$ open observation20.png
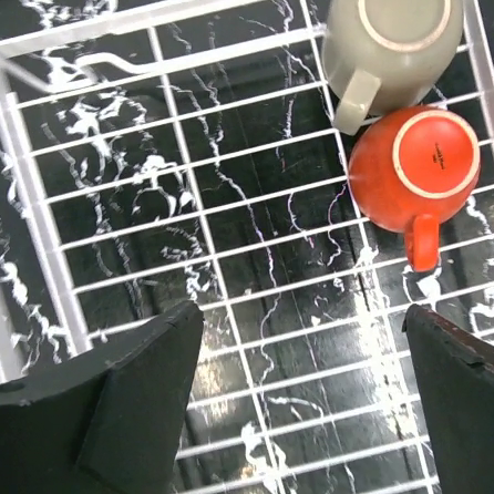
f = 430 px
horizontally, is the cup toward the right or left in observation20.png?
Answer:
Right
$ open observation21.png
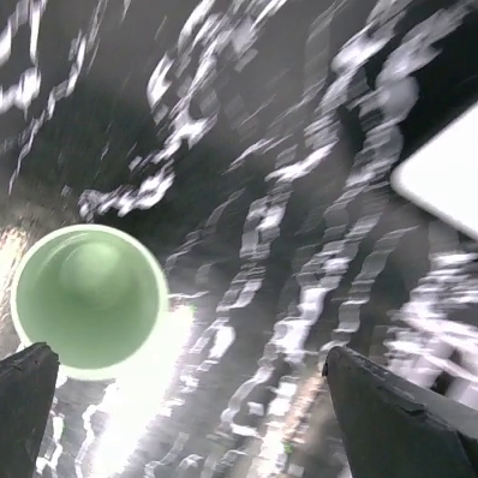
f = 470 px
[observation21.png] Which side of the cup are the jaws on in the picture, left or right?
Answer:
Right
